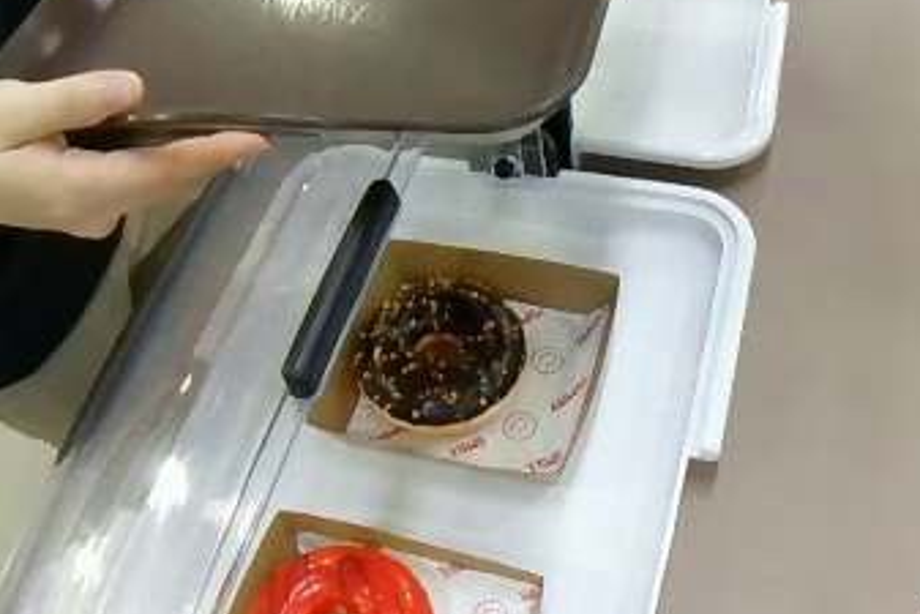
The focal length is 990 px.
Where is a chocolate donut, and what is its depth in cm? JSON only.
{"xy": [440, 353], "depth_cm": 53.3}
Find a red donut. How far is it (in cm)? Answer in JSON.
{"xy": [331, 604], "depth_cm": 45.1}
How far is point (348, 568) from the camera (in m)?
0.459
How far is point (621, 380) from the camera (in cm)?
54.0
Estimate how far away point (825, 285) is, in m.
0.577
